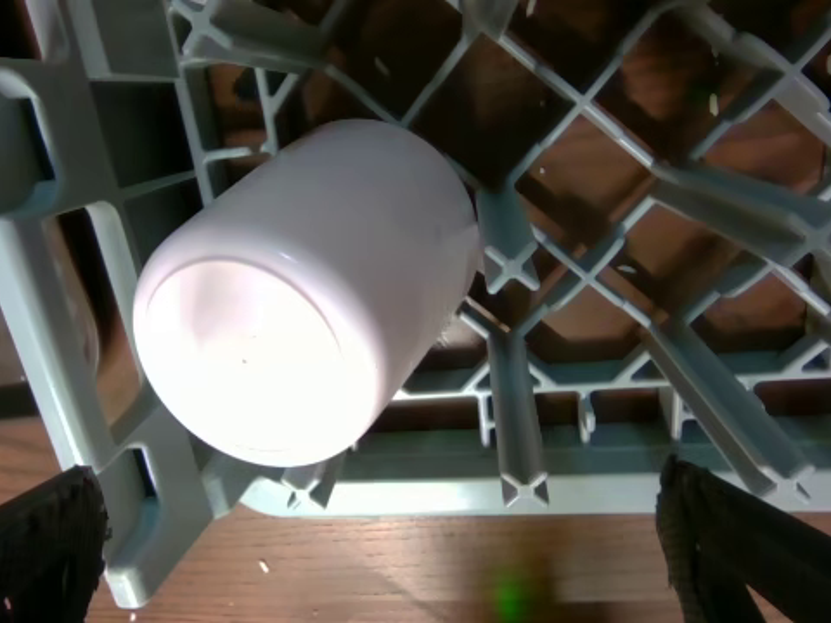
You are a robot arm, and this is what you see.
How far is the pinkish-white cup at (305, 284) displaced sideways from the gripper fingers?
left: 1.1cm
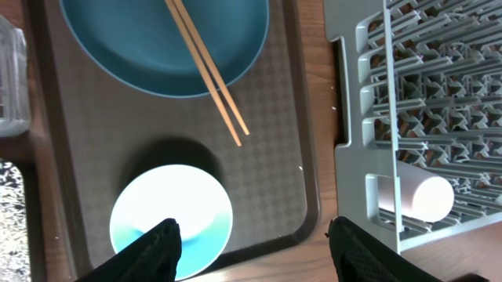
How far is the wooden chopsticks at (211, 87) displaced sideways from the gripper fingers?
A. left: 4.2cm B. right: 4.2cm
A.
